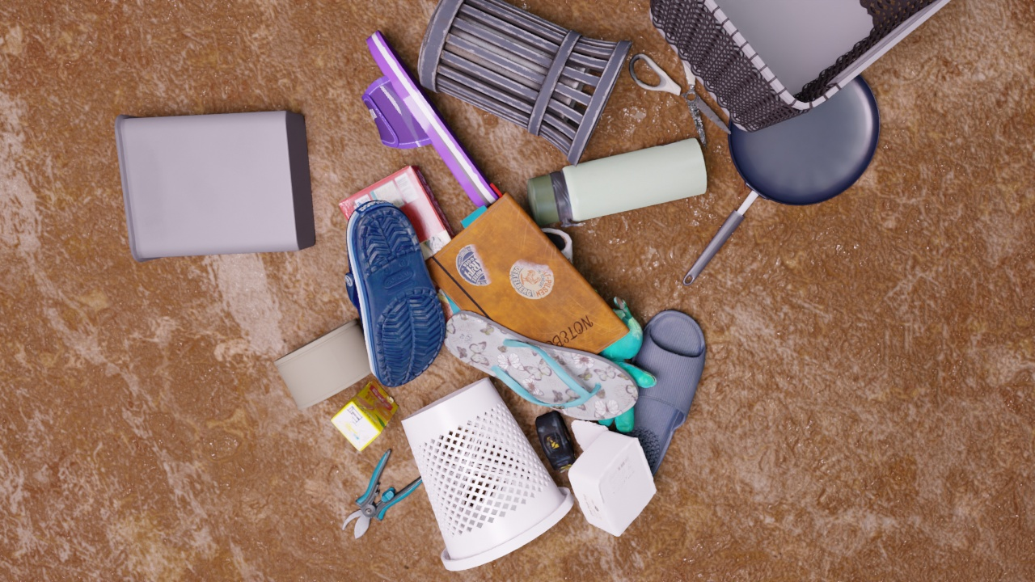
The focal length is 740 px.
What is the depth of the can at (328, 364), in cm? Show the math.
Edge pixels: (286, 386), (365, 344)
Actual span parallel to the image plane ≈ 12.2 cm
Span in the image = sqrt((365 - 286)^2 + (386 - 344)^2) = 89 px
Distance = focal length * actual span / span in the image = 740 * 12.2 / 89 = 101.4 cm
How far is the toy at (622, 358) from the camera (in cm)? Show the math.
Edge pixels: (624, 300), (623, 432)
Actual span parallel to the image plane ≈ 17.7 cm
Span in the image = sqrt((624 - 623)^2 + (432 - 300)^2) = 132 px
Distance = focal length * actual span / span in the image = 740 * 17.7 / 132 = 99.2 cm
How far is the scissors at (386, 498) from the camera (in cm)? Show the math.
Edge pixels: (417, 477), (359, 538)
Actual span parallel to the image plane ≈ 12.4 cm
Span in the image = sqrt((417 - 359)^2 + (538 - 477)^2) = 84 px
Distance = focal length * actual span / span in the image = 740 * 12.4 / 84 = 109.2 cm
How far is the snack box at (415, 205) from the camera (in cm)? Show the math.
Edge pixels: (383, 178), (427, 258)
Actual span parallel to the image plane ≈ 12.6 cm
Span in the image = sqrt((427 - 383)^2 + (258 - 178)^2) = 91 px
Distance = focal length * actual span / span in the image = 740 * 12.6 / 91 = 102.5 cm
